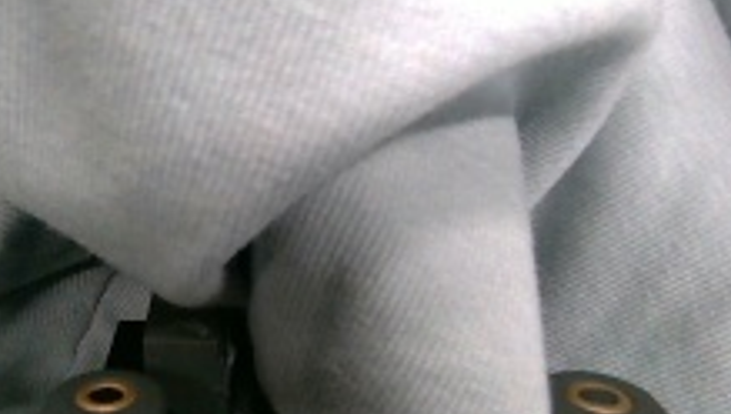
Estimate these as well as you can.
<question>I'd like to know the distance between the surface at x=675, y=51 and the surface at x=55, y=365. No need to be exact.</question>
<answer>4 inches</answer>
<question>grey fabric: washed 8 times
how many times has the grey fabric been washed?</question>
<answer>It has been washed 8 times.</answer>
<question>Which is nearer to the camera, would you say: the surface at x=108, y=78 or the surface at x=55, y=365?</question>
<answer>the surface at x=108, y=78</answer>
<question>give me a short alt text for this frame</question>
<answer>Close-up of rumpled grey ribbed fabric at a gripper</answer>
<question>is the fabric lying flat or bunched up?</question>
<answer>It's bunched up, with loose folds.</answer>
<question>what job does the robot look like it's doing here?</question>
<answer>It seems to be handling a piece of cloth, maybe folding or picking it up.</answer>
